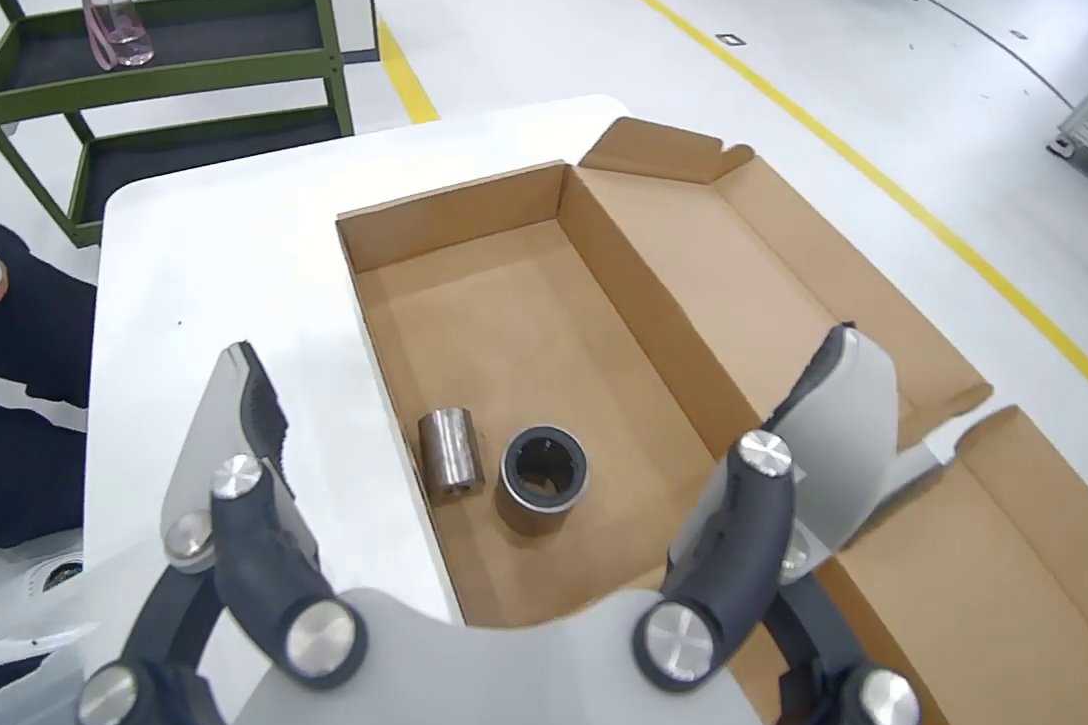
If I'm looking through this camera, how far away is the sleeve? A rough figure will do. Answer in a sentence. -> That's 30 cm.
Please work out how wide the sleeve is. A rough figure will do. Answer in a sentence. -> It's about 4 cm across.
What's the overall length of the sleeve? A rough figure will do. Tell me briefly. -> Roughly 6 cm at its longest.
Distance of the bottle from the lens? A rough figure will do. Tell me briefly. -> 85 cm, roughly.
